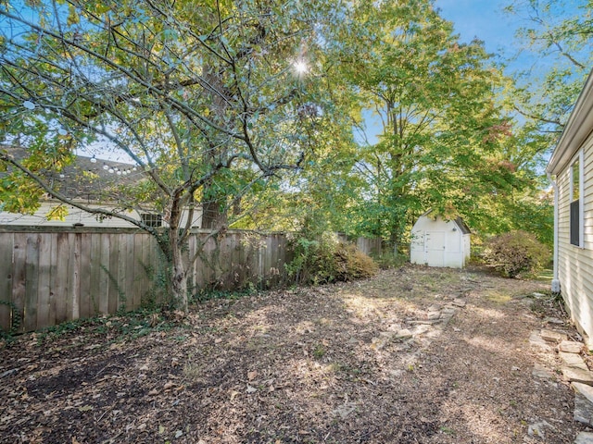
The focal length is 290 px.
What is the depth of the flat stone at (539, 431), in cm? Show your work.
Edges: (527, 430), (554, 430)
Actual span ~ 19.9 cm
Span in pixels = 554 - 527 = 27 px
Distance = focal length * actual span / span in pixels = 290 * 19.9 / 27 = 213.7 cm
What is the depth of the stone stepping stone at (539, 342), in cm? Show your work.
Edges: (531, 331), (548, 352)
Actual span ~ 34.2 cm
Span in pixels = sqrt((548 - 531)**2 + (352 - 331)**2) = 27 px
Distance = focal length * actual span / span in pixels = 290 * 34.2 / 27 = 367.3 cm
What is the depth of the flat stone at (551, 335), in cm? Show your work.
Edges: (539, 333), (567, 338)
Actual span ~ 37.7 cm
Span in pixels = sqrt((567 - 539)**2 + (338 - 333)**2) = 28 px
Distance = focal length * actual span / span in pixels = 290 * 37.7 / 28 = 390.5 cm
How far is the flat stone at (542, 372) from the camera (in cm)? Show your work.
Edges: (532, 369), (553, 375)
Actual span ~ 21.8 cm
Span in pixels = sqrt((553 - 532)**2 + (375 - 369)**2) = 22 px
Distance = focal length * actual span / span in pixels = 290 * 21.8 / 22 = 287.4 cm
